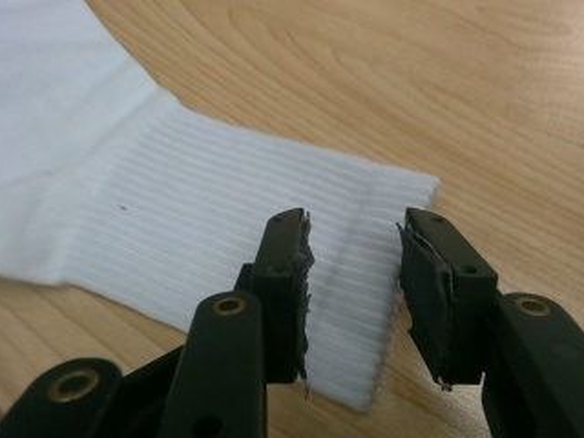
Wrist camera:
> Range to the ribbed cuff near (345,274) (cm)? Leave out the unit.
10.1
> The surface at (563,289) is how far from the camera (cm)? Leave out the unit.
11.0
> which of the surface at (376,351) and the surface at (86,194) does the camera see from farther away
surface at (86,194)
